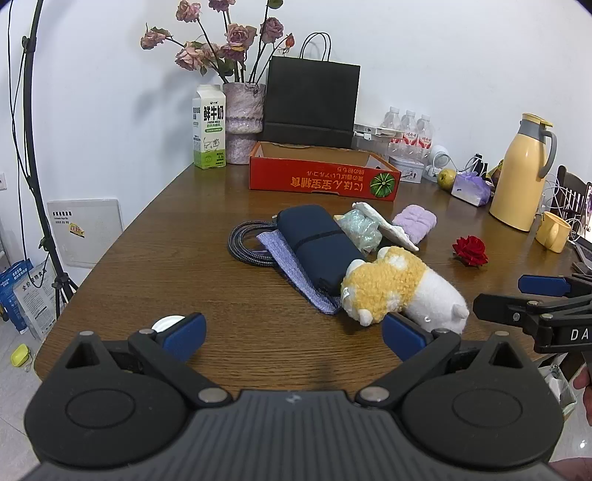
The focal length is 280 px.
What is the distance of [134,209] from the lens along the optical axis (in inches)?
35.59

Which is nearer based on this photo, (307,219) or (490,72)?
(307,219)

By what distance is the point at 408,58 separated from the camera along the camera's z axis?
709mm

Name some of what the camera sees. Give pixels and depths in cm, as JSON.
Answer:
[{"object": "plush toy", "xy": [402, 291], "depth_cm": 24.0}, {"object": "navy pouch", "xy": [318, 246], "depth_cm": 30.7}, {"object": "blue cloth", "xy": [296, 274], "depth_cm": 30.2}, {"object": "wooden table", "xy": [185, 237], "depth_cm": 37.5}]

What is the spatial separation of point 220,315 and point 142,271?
12.6cm

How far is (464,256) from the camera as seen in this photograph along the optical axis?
1.219 feet

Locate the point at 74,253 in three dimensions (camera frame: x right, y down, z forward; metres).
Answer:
(-0.991, 0.030, 0.953)

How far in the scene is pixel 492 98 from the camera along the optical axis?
0.764 m

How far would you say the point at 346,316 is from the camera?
10.47 inches

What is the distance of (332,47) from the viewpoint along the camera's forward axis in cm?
69.4

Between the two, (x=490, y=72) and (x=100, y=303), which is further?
(x=490, y=72)

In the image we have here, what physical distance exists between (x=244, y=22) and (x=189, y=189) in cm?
57.5

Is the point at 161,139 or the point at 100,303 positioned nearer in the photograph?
the point at 100,303

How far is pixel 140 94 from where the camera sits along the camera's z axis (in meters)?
0.706

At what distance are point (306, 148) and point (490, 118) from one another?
2.587 ft

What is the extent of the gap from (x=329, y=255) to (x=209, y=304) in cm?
13.6

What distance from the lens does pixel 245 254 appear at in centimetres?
32.8

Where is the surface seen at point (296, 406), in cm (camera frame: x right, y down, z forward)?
(0.0, 3.6, 5.6)
